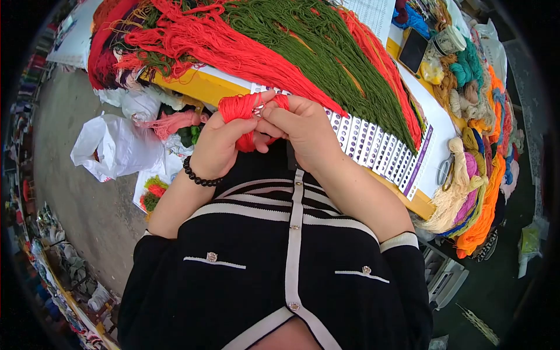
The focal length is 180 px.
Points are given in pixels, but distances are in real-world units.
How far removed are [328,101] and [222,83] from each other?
0.239m

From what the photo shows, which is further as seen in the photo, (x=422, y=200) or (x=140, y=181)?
(x=140, y=181)

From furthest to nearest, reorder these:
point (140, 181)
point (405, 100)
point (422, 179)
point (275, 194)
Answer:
1. point (140, 181)
2. point (422, 179)
3. point (405, 100)
4. point (275, 194)

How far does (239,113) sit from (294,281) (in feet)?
0.703

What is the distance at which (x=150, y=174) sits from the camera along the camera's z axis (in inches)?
38.50

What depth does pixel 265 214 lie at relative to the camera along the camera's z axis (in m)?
0.240

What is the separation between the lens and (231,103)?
215 millimetres

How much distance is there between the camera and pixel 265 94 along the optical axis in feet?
0.754

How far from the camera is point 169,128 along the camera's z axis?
85.4 centimetres

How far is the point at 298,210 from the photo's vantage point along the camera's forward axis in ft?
0.842

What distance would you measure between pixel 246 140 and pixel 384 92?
33.1 centimetres

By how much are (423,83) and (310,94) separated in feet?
1.353

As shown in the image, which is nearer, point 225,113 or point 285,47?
point 225,113

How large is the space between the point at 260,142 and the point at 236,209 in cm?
9.8

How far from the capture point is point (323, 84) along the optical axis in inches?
13.28

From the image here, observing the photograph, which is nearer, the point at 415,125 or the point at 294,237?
the point at 294,237

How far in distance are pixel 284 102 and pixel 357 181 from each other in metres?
0.145

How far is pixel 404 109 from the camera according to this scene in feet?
1.118

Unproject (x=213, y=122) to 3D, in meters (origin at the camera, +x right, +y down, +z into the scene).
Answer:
(-0.083, -0.071, 0.220)

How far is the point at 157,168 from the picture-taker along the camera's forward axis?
0.982 metres

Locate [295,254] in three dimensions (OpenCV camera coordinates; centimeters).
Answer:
(2.2, 9.2, 20.0)

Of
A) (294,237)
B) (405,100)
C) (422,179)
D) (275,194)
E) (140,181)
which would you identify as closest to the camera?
(294,237)

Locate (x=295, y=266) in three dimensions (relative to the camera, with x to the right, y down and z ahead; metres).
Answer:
(0.021, 0.104, 0.191)
